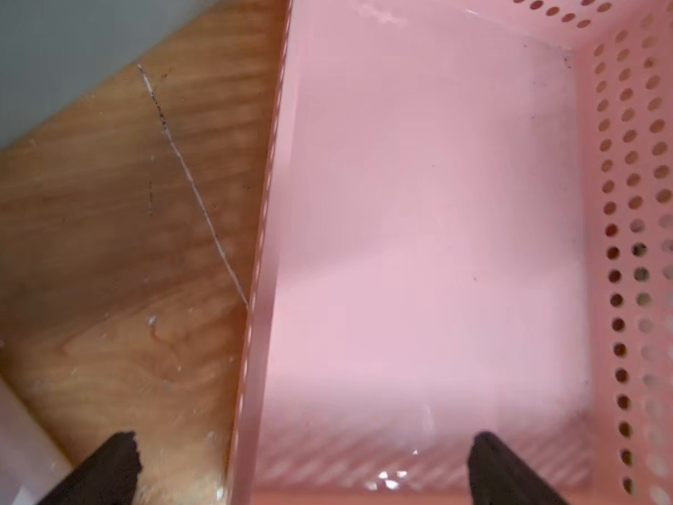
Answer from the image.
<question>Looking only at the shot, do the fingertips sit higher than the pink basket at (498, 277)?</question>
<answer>no</answer>
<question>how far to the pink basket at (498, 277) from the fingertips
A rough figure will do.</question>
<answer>8 inches</answer>
